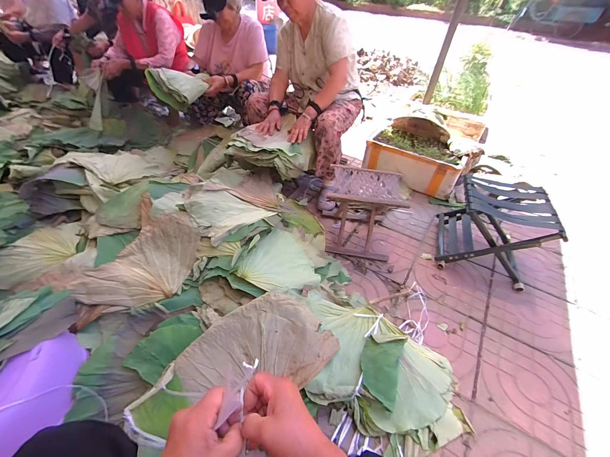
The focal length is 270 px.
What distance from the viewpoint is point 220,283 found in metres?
0.91

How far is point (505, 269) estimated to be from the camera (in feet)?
3.77

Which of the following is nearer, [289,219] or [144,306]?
[144,306]

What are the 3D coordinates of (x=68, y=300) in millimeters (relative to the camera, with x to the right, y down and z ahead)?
(-667, 204, 774)

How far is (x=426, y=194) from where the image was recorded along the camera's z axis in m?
1.56

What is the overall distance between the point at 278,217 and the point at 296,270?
0.22 metres

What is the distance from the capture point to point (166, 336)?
801mm

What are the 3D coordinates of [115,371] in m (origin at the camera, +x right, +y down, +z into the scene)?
(-0.525, 0.395, 0.758)

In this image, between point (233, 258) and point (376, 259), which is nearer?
point (233, 258)

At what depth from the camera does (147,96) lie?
230.2 cm

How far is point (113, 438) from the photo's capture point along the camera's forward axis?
0.42m

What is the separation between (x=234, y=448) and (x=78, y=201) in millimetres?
1301

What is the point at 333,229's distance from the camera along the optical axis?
4.406 feet

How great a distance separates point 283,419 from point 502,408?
2.778 ft

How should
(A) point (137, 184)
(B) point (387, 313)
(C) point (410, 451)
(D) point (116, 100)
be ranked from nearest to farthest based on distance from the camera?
1. (C) point (410, 451)
2. (B) point (387, 313)
3. (A) point (137, 184)
4. (D) point (116, 100)

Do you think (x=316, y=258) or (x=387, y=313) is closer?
(x=387, y=313)

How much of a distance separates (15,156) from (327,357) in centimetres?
182.0

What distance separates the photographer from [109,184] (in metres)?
1.19

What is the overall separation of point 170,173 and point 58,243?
1.826 ft

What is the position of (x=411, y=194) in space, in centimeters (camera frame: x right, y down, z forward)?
(61.1, -19.7, 156.9)

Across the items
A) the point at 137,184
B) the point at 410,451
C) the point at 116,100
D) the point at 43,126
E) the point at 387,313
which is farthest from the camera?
the point at 116,100

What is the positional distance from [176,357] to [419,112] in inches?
66.94

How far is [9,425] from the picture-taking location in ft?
1.91
